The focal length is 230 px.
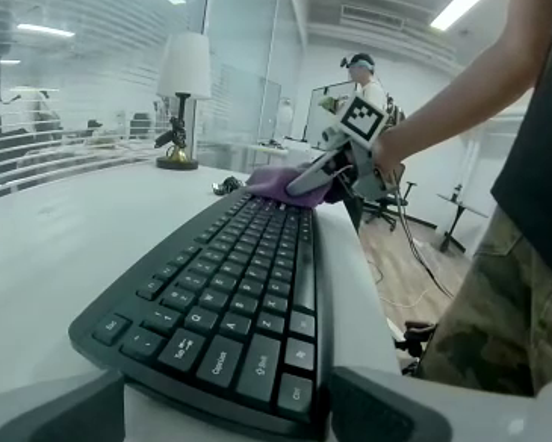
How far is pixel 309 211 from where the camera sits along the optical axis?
37.8 centimetres

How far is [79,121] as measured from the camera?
39.7 centimetres

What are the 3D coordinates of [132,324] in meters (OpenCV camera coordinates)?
(-0.072, 0.051, 0.093)

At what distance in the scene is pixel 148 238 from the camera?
22.9 cm

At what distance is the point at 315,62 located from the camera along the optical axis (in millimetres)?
3103

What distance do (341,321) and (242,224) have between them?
139 mm

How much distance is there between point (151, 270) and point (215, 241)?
6.7 centimetres

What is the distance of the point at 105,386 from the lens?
46 mm

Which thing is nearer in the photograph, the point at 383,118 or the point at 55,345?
the point at 55,345

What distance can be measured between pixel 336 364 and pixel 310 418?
0.059 m

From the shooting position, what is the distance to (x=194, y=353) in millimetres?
89

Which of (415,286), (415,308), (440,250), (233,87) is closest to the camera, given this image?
(233,87)

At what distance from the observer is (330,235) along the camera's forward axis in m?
0.353

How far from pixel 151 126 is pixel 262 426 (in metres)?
0.785

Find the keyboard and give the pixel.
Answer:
[233,305]

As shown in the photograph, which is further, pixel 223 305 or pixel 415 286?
pixel 415 286

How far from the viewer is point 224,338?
10.3 cm

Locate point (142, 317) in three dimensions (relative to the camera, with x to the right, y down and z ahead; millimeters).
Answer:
(-69, 49, 99)
